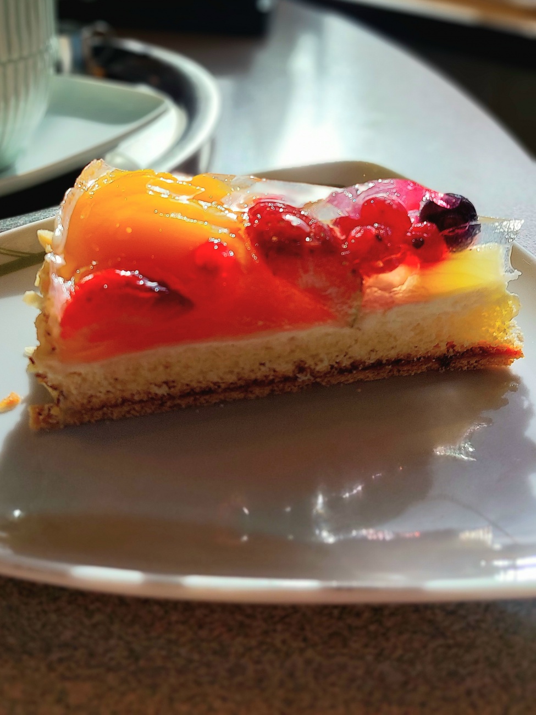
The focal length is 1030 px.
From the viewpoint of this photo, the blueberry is 26.0 centimetres away.
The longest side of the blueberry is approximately 1.5 centimetres.
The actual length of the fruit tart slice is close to 11.9 centimetres.
